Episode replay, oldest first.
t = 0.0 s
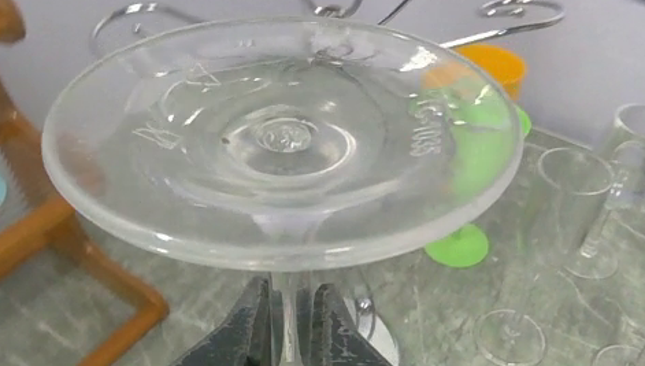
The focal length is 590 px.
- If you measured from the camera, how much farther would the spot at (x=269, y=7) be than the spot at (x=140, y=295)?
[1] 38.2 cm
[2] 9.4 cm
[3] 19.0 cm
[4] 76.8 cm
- [1]
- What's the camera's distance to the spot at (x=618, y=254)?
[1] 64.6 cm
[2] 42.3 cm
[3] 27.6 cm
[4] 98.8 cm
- [1]
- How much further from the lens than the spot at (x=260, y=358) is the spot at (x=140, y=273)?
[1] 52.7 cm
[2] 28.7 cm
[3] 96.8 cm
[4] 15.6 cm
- [1]
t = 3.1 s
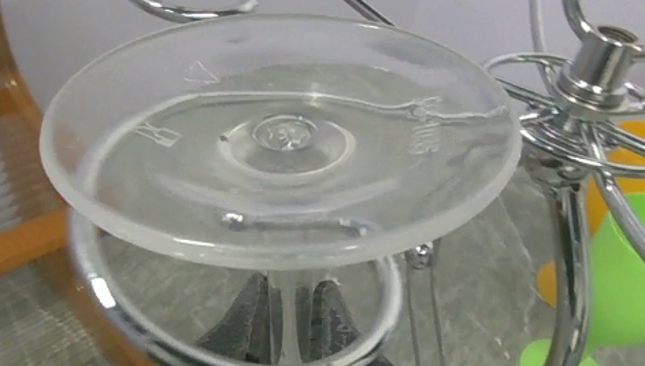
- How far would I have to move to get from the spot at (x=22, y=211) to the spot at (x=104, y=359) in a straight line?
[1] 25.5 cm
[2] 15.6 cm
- [2]
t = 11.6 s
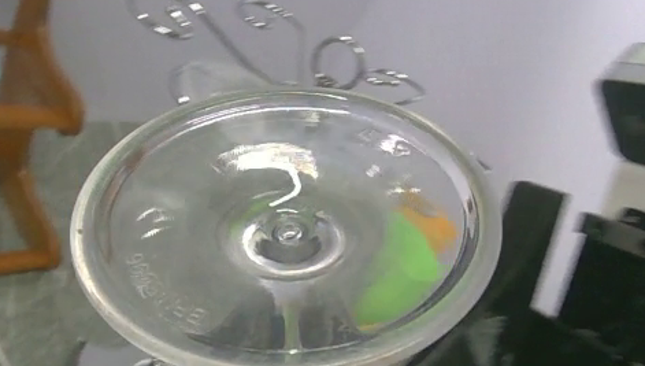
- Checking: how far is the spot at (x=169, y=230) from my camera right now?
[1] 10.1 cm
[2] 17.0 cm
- [1]
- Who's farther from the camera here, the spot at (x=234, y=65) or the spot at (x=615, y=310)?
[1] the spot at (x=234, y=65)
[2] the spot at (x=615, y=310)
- [1]
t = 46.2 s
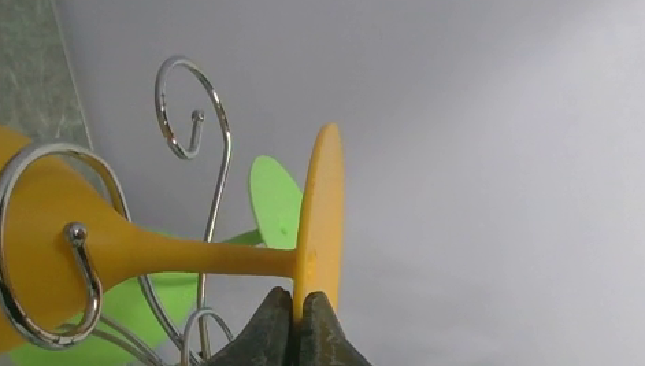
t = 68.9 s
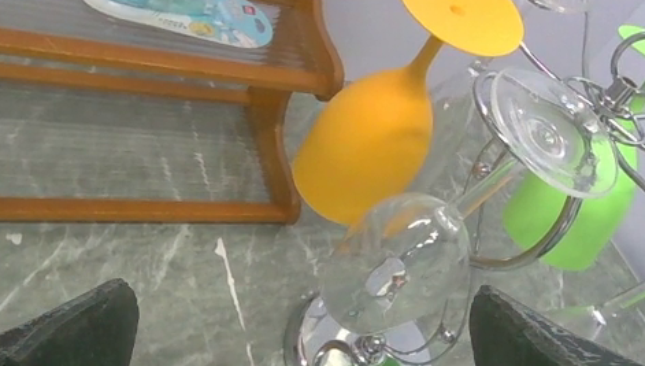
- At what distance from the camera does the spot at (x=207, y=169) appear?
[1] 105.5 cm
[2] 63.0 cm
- [2]
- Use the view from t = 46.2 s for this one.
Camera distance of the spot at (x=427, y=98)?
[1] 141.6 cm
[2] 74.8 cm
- [2]
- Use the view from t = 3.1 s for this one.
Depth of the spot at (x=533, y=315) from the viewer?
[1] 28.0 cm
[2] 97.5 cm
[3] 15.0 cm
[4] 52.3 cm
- [4]
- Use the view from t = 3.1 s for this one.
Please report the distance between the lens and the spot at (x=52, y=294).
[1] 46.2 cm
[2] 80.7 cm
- [1]
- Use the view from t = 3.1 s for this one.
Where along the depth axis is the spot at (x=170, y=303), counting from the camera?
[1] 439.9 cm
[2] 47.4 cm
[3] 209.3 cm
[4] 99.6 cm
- [2]
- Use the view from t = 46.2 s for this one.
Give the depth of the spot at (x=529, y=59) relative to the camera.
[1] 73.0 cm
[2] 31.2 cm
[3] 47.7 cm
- [1]
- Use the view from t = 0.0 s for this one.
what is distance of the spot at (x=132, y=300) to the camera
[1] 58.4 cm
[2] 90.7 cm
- [1]
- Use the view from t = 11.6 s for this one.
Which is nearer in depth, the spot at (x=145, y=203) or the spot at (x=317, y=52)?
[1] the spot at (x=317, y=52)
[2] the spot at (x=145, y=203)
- [2]
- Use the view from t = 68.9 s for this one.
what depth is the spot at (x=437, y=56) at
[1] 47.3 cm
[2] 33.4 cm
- [2]
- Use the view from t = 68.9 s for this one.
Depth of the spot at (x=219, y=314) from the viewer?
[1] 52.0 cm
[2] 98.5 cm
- [1]
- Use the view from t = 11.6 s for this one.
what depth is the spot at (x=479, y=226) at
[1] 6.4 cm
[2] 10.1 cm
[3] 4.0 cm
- [2]
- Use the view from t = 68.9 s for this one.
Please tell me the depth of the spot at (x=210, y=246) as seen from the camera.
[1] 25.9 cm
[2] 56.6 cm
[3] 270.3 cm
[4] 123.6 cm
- [2]
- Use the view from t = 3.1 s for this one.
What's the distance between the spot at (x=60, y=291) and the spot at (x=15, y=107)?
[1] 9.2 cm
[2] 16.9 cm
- [2]
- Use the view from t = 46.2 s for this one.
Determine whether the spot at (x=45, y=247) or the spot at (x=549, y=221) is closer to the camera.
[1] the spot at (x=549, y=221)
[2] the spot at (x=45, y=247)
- [2]
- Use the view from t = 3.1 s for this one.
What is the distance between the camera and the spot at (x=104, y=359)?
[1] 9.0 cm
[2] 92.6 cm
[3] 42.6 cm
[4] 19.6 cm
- [3]
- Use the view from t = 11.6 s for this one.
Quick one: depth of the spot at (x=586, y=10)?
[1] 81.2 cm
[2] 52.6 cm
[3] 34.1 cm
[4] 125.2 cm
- [1]
